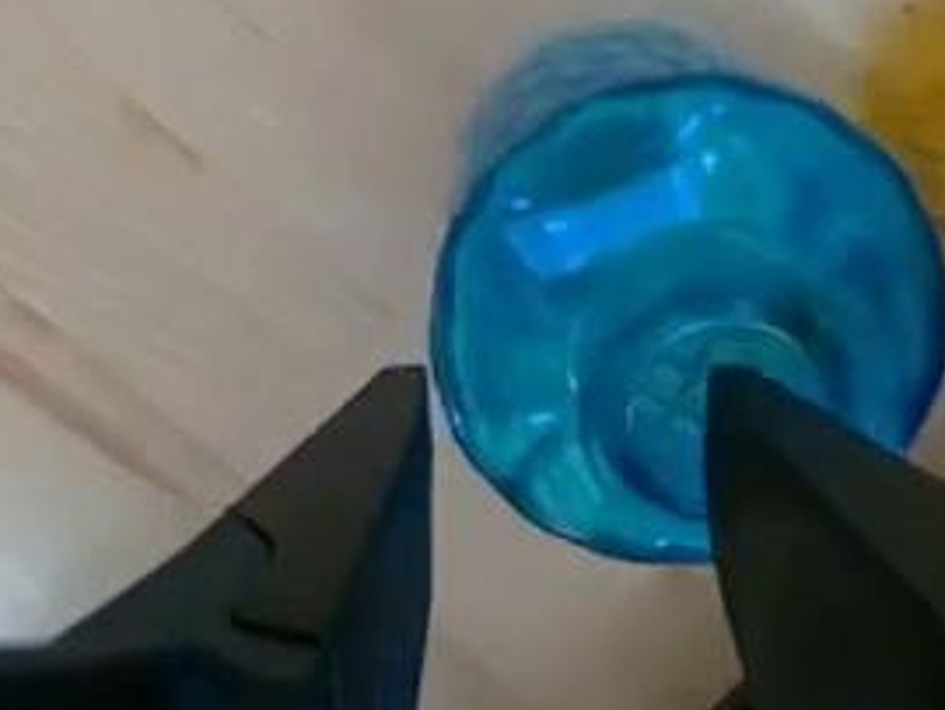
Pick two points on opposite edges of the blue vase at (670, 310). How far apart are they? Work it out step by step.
True size: about 5.2 cm
Opposite edges: (461, 203), (913, 434)
Size in pixels = sqrt((913 - 461)^2 + (434 - 203)^2) = 508 px
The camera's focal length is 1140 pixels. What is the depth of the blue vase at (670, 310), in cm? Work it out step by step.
Depth = focal length * true size / size in pixels = 1140 * 5.2 / 508 = 11.7 cm
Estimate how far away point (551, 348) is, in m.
0.118
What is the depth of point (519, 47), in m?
0.209
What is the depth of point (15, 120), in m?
0.219
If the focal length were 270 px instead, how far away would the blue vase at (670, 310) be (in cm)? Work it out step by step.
Depth = focal length * true size / size in pixels = 270 * 5.2 / 508 = 2.8 cm
